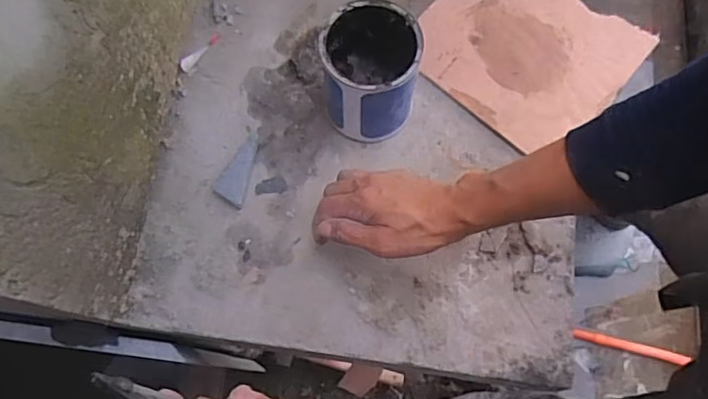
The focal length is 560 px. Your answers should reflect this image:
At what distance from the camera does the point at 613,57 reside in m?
0.666

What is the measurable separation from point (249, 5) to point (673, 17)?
139.8 cm

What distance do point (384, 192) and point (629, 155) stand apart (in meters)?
0.208

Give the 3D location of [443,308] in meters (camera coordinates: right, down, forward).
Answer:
(0.094, 0.113, 0.587)

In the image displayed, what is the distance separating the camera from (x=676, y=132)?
375 millimetres

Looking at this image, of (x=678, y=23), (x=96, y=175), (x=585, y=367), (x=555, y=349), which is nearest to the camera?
(x=96, y=175)

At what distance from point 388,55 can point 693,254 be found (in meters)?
0.480

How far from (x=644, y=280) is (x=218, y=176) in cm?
115.6

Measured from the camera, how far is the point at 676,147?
378 millimetres

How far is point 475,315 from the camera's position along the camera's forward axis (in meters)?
0.584

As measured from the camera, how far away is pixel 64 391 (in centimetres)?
122.3

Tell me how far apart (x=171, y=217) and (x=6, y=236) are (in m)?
0.231

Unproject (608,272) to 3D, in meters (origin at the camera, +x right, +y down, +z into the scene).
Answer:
(0.627, 0.180, 1.387)

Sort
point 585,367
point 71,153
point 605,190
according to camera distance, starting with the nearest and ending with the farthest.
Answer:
point 605,190 → point 71,153 → point 585,367

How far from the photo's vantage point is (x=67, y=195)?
0.458 m

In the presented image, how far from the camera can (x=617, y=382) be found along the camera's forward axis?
4.261 feet

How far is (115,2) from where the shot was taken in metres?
0.509

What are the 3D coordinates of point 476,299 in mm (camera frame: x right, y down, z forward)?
(129, 105, 590)

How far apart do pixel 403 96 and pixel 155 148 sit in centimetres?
27.4

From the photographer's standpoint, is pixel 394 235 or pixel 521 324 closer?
pixel 394 235

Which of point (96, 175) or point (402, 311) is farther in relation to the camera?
point (402, 311)

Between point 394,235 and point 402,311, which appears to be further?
point 402,311

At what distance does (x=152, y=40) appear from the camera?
0.583 meters
